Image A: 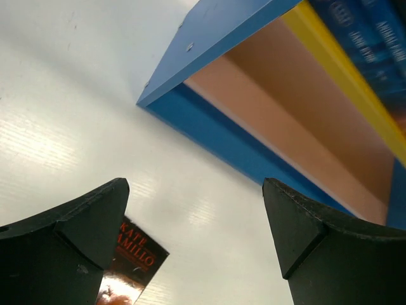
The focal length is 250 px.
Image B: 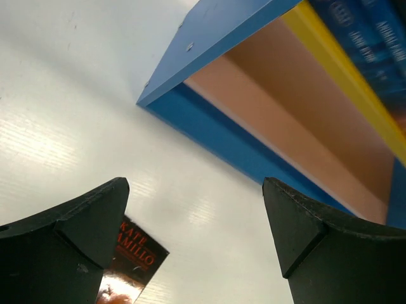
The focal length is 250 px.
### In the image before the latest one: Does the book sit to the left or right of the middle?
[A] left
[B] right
B

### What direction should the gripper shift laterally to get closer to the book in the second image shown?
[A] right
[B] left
A

